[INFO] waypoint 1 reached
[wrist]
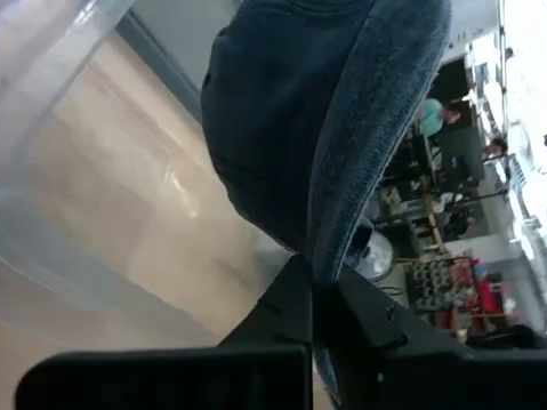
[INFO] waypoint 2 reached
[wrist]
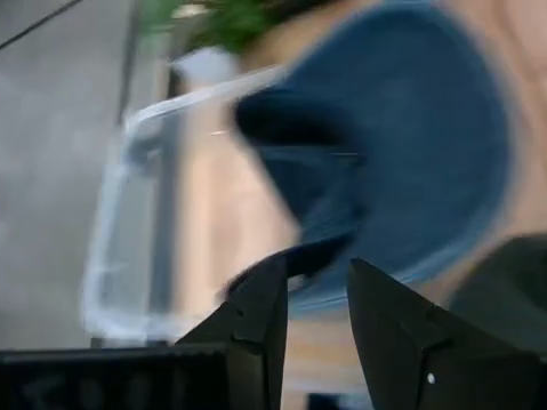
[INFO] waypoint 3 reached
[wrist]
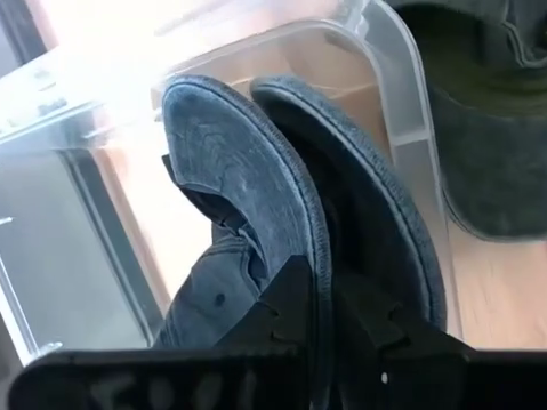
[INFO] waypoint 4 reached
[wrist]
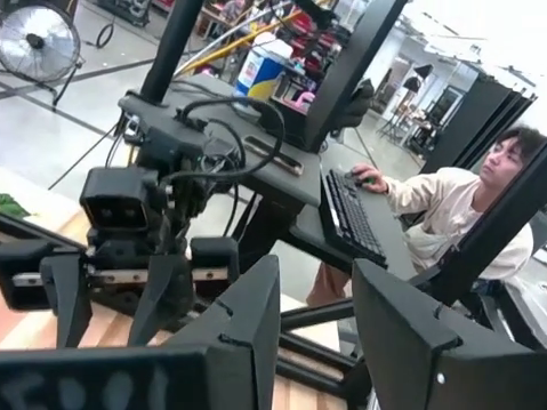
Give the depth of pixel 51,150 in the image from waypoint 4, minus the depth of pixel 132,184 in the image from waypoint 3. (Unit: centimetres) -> 188.2 centimeters.
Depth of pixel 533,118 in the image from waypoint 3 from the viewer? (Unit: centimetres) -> 19.9 centimeters.
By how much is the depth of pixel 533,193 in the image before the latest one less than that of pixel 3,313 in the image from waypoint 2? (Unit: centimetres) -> 175.9 centimeters.
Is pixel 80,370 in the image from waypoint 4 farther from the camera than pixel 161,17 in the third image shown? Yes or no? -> No.
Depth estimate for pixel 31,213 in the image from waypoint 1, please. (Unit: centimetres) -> 25.1 centimeters.
